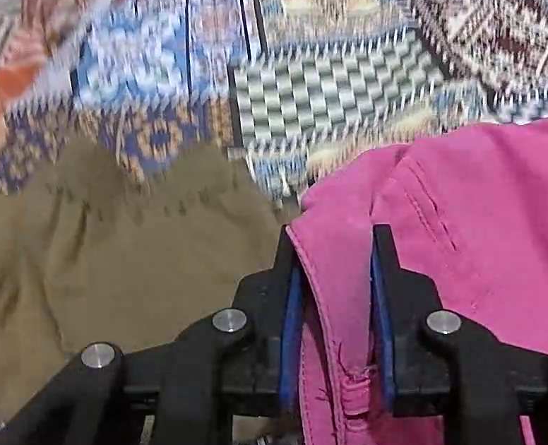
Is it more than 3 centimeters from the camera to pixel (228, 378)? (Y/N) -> Y
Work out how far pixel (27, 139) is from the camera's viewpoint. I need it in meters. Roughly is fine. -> Relative to the camera, pixel (27, 139) sits at a depth of 0.41 meters.
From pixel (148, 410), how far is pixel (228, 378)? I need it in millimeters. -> The 3D distance between pixel (148, 410) and pixel (228, 378) comes to 17 millimeters.
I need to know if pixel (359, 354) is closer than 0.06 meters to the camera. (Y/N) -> N
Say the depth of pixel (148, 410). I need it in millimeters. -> In this image, the depth of pixel (148, 410) is roughly 74 millimeters.
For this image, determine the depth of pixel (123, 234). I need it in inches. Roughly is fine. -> In this image, the depth of pixel (123, 234) is roughly 11 inches.
